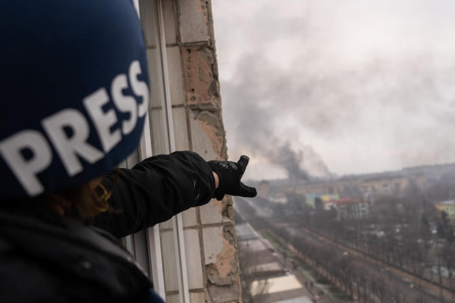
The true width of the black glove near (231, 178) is 9.3 cm.
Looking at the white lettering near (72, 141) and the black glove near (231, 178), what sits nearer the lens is the white lettering.
